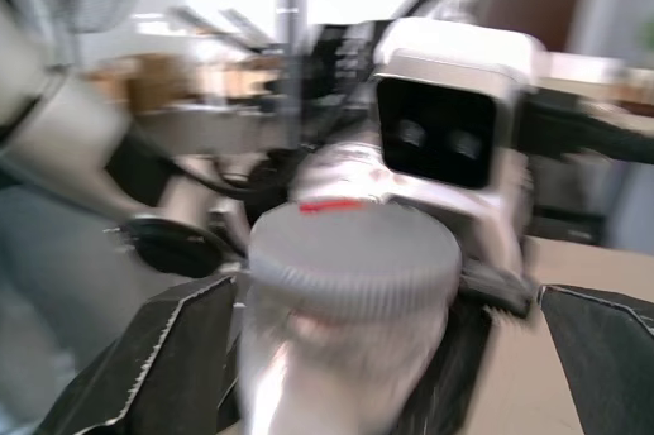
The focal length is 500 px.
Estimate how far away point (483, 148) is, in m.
0.146
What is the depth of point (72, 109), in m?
0.269
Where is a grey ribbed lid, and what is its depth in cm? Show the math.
Location: (356, 261)
Opposite edges: (249, 261), (459, 261)
Size in the image = 459 − 249 = 210 px
Real size ≈ 4.6 cm
Depth = focal length × real size ÷ size in the image = 500 × 4.6 ÷ 210 = 11.0 cm
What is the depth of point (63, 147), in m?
0.266
